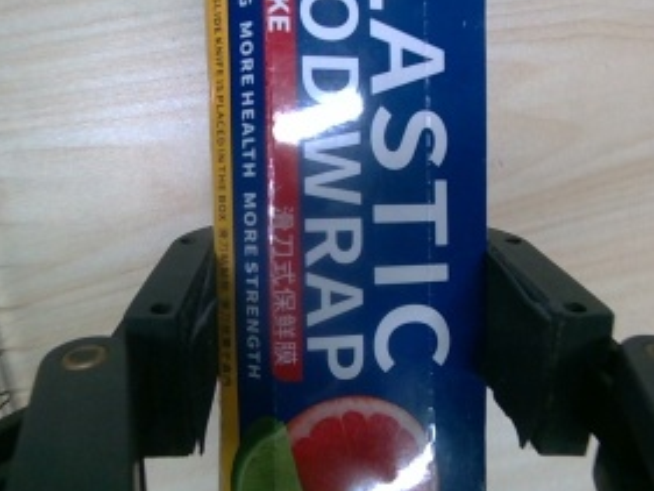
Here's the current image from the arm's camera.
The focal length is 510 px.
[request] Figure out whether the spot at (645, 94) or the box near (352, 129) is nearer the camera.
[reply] box near (352, 129)
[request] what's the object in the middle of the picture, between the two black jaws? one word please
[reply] box
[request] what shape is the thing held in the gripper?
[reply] it's a long rectangular shape with straight edges.
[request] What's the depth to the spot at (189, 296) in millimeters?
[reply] 77
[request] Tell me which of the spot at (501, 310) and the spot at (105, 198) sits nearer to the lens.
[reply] spot at (501, 310)
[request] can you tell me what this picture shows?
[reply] a black gripper is holding a blue box of plastic food wrap with fruit pictured on it, over a pale wood-grain surface.
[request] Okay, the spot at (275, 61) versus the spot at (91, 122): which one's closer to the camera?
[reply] spot at (275, 61)
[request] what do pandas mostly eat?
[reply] pandas mostly eat bamboo.
